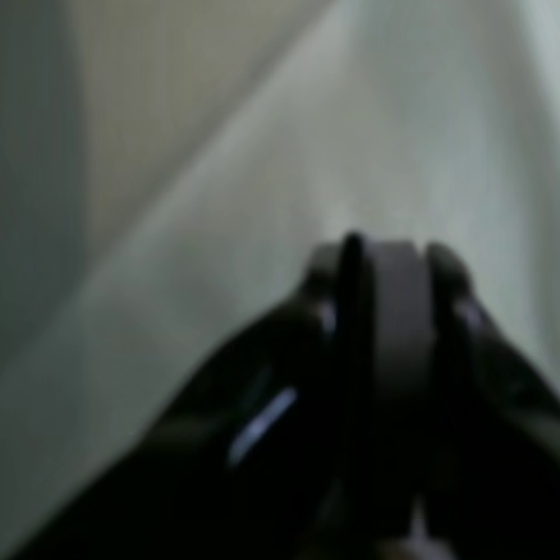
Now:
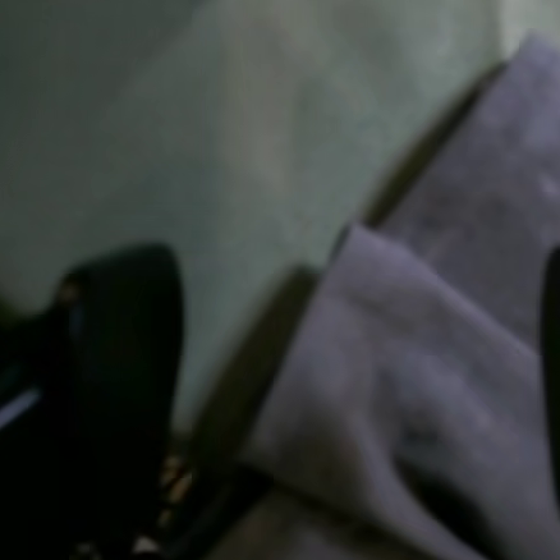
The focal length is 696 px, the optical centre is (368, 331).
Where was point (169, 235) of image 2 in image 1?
[30, 512]
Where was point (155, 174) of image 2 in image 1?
[18, 458]
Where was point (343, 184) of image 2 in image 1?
hidden
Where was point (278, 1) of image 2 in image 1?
[125, 293]
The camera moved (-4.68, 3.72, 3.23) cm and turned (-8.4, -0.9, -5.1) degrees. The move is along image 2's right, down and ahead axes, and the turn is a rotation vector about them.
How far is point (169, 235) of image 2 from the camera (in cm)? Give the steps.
Same point in image 1: (30, 512)
Lens distortion: small
With the camera's turn undone = (30, 512) rotated by (8.4, 0.9, 5.1) degrees = (41, 377)
Disparity in y = 377 − 235 = 142 px
Pixels from centre = 377 − 331 = 46 px
Depth = (focal length × move down − pixels from centre × move ahead) / disparity = (696 × 3.72 − 46 × 3.23) / 142 = (2589.12 − 148.58) / 142 = 2440.54 / 142 = 17.2 cm
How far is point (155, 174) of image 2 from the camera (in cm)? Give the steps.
Same point in image 1: (18, 458)
Lens distortion: small
With the camera's turn undone = (18, 458) rotated by (8.4, 0.9, 5.1) degrees = (31, 324)
Disparity in y = 324 − 174 = 150 px
Pixels from centre = 324 − 331 = -7 px
Depth = (focal length × move down − pixels from centre × move ahead) / disparity = (696 × 3.72 − (-7) × 3.23) / 150 = (2589.12 − (-22.61)) / 150 = 2611.73 / 150 = 17.4 cm
